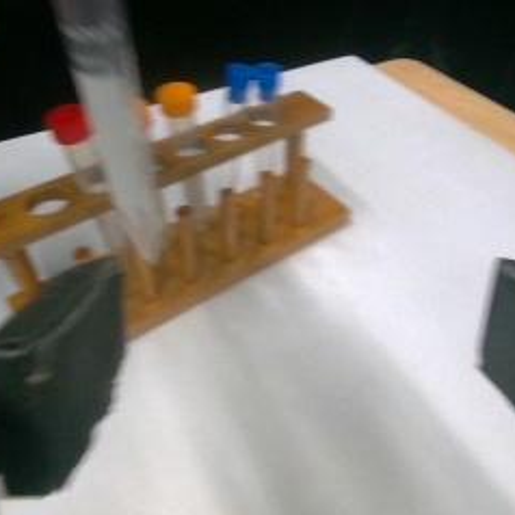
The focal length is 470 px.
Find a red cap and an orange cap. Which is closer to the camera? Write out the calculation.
Red cap: at (63, 117), depth ≈ 22.6 cm
Orange cap: at (176, 94), depth ≈ 25.7 cm
Comparison: 22.6 < 25.7
Closer to the camera: red cap
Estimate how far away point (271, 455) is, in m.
0.243
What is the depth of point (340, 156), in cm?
43.6
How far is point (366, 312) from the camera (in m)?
0.309
